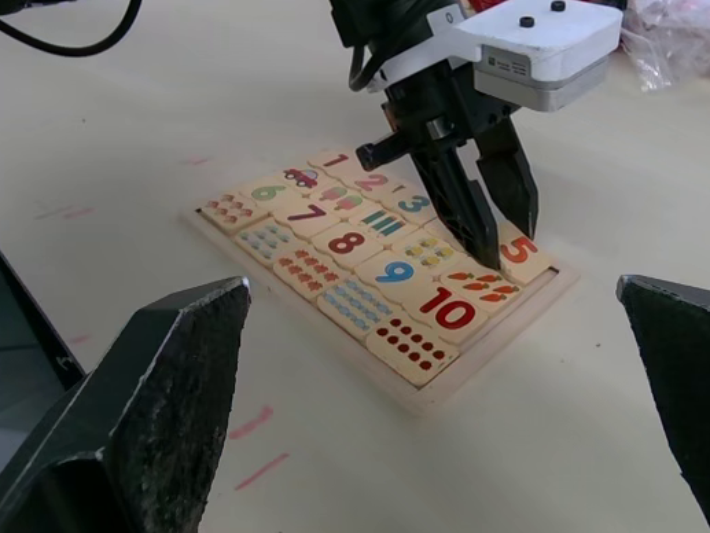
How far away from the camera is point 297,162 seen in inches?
15.04

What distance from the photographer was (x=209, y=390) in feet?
0.27

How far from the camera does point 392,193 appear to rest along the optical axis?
34.3cm

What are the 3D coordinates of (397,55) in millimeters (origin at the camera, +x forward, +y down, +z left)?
(242, -96, -19)

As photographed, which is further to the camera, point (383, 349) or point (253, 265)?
point (253, 265)

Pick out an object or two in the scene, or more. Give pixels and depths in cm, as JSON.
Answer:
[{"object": "puzzle board", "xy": [419, 381], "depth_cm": 23.3}]

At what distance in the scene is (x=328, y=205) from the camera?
334mm

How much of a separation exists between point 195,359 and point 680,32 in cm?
55.8

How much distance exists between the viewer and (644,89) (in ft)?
1.53

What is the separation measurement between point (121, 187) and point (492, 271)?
246 mm

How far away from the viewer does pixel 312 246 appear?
0.994ft

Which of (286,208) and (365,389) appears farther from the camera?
(286,208)

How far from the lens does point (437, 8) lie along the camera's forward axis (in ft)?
0.77

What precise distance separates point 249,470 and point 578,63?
0.19 meters

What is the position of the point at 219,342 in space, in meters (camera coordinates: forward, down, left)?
(0.088, 0.012, 0.022)

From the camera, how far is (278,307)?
0.27 meters

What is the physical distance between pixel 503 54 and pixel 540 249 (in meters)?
0.13
